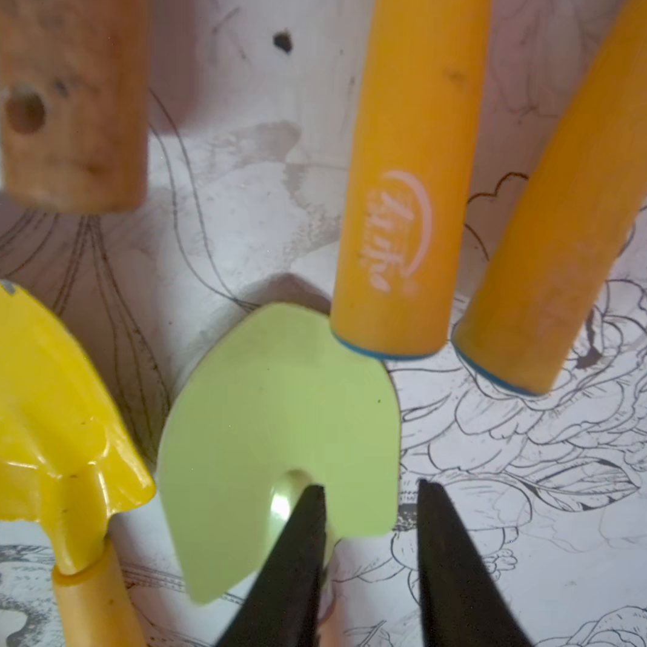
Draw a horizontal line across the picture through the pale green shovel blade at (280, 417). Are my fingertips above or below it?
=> The fingertips appear below the pale green shovel blade at (280, 417) in the picture.
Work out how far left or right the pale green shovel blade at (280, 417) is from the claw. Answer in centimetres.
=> For the pale green shovel blade at (280, 417): 2.9 cm left.
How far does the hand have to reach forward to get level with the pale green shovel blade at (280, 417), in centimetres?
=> 3.0 cm ahead.
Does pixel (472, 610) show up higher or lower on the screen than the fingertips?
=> Pixel (472, 610) is lower in the picture.
